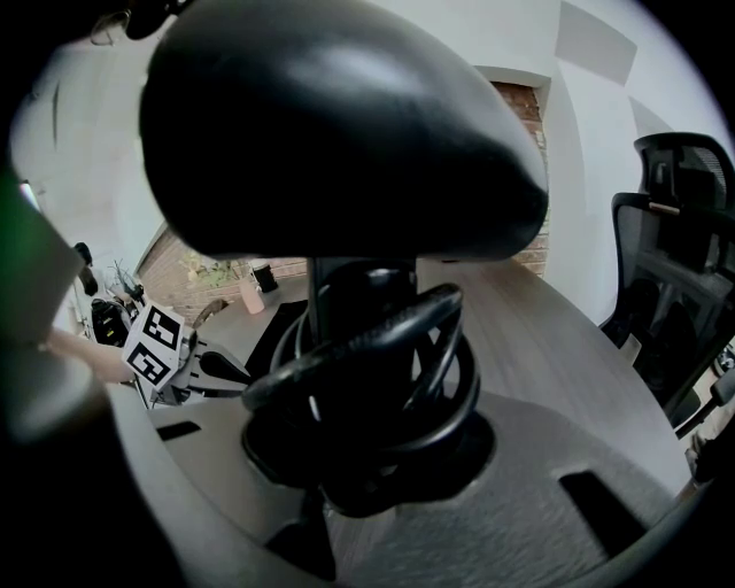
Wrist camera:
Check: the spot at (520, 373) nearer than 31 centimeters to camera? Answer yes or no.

Yes.

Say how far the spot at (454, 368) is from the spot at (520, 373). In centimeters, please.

9.9 centimeters.

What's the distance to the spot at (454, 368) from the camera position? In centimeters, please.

22.9 centimeters.

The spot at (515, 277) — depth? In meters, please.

0.410 meters.

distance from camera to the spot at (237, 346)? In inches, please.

14.9 inches.

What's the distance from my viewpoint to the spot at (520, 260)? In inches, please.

23.4 inches.

